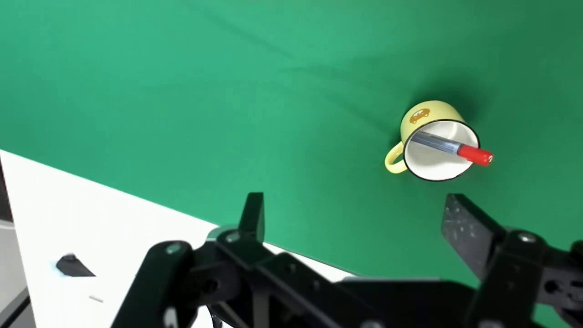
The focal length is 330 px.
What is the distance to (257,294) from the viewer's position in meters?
0.10

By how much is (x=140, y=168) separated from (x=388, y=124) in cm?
48.8

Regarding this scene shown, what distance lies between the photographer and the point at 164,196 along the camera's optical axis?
706 millimetres

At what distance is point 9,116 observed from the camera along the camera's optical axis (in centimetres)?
65.9

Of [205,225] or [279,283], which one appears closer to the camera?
[279,283]

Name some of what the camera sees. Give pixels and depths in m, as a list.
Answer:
- white table (90, 218): 0.793 m
- marker (452, 146): 0.457 m
- yellow mug (428, 156): 0.486 m

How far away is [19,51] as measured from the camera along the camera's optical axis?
579 mm

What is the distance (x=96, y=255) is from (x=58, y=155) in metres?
0.31

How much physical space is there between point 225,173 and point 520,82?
502 millimetres

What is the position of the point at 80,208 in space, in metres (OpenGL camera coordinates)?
(-0.497, -0.100, -0.780)

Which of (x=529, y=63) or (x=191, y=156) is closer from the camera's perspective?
(x=529, y=63)

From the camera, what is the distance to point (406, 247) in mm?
673

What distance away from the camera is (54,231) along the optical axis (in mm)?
846

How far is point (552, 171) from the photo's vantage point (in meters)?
0.54

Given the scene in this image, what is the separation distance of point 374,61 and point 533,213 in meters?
0.40

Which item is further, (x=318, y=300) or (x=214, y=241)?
(x=214, y=241)

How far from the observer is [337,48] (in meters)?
0.49

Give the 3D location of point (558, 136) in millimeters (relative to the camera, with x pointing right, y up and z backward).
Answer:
(405, 44, -511)
